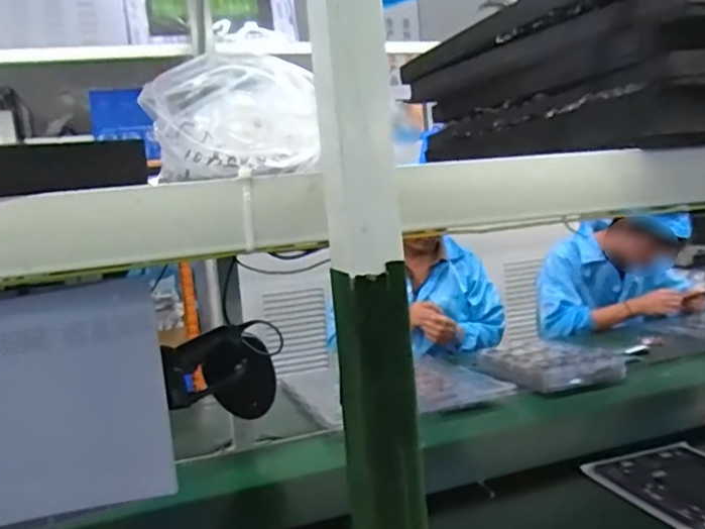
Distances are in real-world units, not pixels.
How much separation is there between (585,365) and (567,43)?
2.780 ft

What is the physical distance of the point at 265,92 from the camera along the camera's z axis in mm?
490

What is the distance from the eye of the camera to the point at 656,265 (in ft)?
5.782

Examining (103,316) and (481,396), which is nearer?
(103,316)

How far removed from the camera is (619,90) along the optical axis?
1.751ft

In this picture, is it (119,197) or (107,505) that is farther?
(107,505)

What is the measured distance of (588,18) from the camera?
0.601 metres

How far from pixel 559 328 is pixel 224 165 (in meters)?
1.557

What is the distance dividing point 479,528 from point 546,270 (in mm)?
1296

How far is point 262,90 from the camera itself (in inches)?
19.41

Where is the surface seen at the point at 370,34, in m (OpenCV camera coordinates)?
(0.011, -0.150, 0.372)

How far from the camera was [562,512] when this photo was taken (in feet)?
2.611

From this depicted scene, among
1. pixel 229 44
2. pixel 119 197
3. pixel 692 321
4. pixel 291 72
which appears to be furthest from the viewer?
pixel 692 321

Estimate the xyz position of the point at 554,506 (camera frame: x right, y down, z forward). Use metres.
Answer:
(0.278, 0.336, 0.811)

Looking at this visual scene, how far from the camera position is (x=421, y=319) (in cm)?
167.3

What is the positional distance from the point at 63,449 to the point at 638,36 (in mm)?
716

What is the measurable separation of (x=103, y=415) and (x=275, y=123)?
0.401 meters

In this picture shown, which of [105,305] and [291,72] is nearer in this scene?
[291,72]

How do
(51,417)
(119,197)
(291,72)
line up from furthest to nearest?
(51,417), (291,72), (119,197)

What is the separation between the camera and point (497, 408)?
47.26 inches

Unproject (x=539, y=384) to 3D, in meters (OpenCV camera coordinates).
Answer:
(0.401, 0.259, 1.261)

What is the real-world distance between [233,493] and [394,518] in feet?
2.047

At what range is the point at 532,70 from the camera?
695 millimetres
